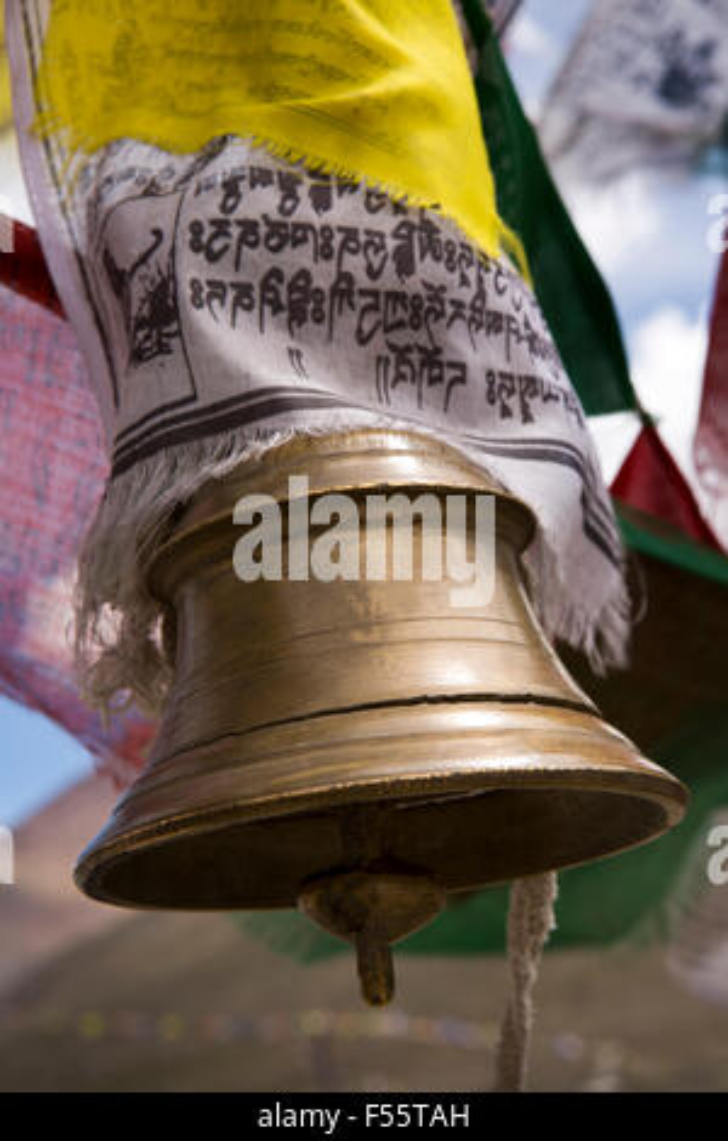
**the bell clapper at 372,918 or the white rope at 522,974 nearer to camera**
bell clapper

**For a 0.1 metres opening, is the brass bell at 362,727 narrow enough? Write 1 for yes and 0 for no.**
0

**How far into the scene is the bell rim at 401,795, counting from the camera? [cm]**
49.3

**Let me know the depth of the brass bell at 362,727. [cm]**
50.3

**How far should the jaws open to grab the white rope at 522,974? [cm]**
0.9

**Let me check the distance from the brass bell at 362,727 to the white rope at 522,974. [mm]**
175

